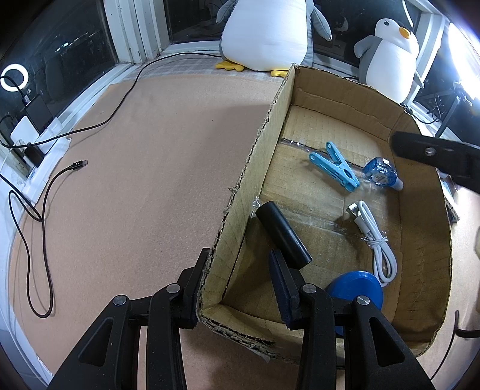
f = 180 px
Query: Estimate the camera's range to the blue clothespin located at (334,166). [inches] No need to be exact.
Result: 6 inches
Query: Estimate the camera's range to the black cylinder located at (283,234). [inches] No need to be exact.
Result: 5 inches
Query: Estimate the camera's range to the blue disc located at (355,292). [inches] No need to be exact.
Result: 4 inches
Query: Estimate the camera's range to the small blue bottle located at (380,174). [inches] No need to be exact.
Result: 6 inches
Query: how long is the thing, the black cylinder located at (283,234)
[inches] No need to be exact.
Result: 2 inches
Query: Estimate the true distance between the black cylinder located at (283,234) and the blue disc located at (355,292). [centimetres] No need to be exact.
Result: 7 centimetres
